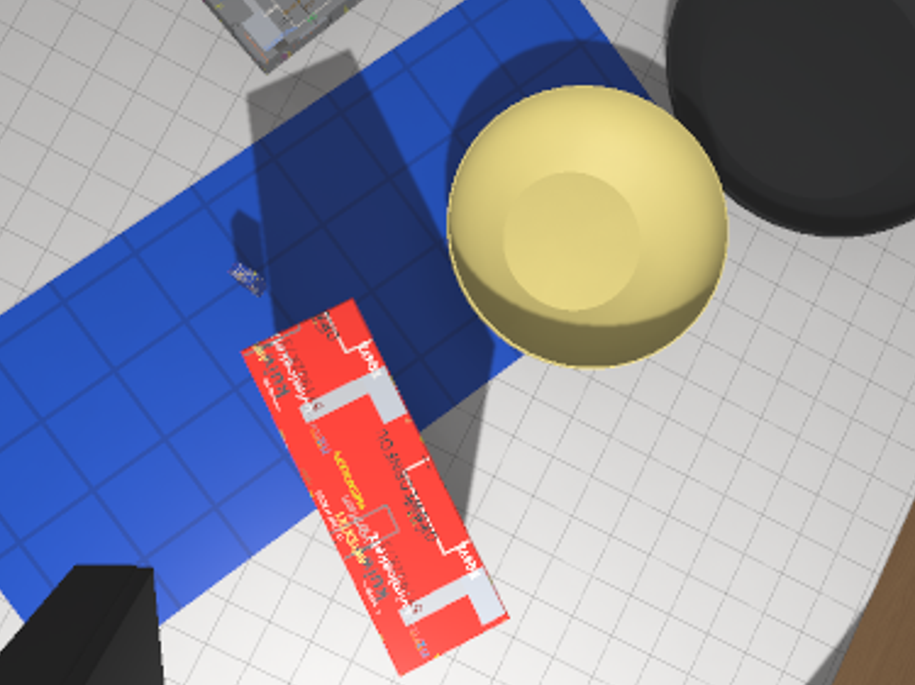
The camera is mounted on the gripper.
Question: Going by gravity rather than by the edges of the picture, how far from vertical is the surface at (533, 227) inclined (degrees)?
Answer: about 90 degrees

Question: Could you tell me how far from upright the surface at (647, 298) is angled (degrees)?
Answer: about 58 degrees

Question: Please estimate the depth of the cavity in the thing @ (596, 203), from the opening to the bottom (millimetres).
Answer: about 47 mm

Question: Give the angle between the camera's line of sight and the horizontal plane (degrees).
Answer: about 83 degrees

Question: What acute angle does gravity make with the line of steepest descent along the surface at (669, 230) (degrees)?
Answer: about 57 degrees

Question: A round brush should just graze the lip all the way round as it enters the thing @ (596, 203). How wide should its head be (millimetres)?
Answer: about 163 mm

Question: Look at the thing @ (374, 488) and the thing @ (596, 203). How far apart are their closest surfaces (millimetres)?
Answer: about 65 mm

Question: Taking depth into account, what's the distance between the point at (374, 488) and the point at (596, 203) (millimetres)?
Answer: about 287 mm

